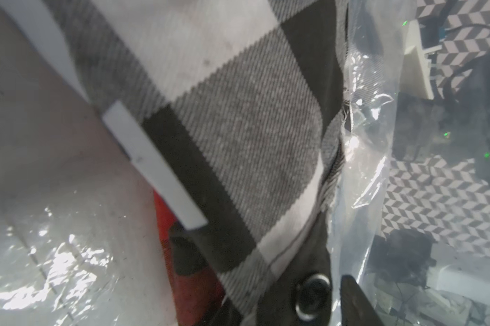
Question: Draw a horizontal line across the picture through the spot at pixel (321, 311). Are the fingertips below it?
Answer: No.

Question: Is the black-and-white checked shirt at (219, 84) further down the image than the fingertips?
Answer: No.

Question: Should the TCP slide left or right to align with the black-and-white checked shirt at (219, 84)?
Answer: Left.

